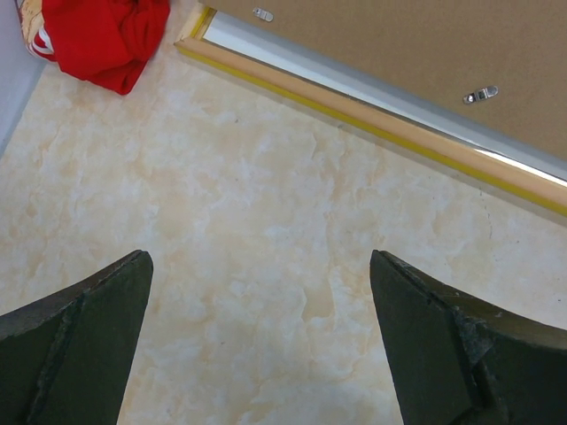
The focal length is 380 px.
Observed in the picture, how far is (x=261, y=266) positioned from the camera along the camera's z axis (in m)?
0.368

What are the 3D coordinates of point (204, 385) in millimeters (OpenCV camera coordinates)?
(-77, 167, 363)

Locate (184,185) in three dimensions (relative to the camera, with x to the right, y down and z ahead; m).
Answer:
(-0.107, -0.029, 0.405)

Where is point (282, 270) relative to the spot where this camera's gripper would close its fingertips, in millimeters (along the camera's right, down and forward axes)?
(8, 35, 213)

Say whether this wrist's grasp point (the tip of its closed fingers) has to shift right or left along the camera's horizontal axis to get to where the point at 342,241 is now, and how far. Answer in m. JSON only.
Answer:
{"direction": "right", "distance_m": 0.062}

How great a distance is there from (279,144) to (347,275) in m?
0.144

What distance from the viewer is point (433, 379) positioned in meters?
0.098

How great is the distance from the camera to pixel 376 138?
35.9 centimetres

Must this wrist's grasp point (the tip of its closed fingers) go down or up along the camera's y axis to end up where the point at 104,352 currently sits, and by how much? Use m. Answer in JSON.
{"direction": "down", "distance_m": 0.020}

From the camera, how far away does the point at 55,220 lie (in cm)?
44.6

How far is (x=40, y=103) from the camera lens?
0.486 m

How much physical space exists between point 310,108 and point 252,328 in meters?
0.221

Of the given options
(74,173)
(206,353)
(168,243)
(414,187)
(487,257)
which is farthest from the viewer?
(74,173)

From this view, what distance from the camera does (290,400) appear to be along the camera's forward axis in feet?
1.117

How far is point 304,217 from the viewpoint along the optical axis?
0.365 m

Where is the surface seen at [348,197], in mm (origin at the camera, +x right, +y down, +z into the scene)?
(59, -14, 357)

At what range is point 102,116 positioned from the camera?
45.3 centimetres

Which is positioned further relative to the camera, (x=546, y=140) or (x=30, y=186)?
(x=30, y=186)

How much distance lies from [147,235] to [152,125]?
0.127 metres

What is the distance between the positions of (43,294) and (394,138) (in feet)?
1.390

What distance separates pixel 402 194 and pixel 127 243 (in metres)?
0.291

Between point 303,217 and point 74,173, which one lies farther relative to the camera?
point 74,173

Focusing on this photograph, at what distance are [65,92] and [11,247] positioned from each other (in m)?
0.209

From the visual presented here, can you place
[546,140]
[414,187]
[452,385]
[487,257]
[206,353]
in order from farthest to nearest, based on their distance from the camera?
1. [206,353]
2. [414,187]
3. [487,257]
4. [546,140]
5. [452,385]

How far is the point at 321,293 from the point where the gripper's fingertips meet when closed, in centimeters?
21.2

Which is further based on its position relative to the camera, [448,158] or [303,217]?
[303,217]

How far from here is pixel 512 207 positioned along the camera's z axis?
0.320 metres
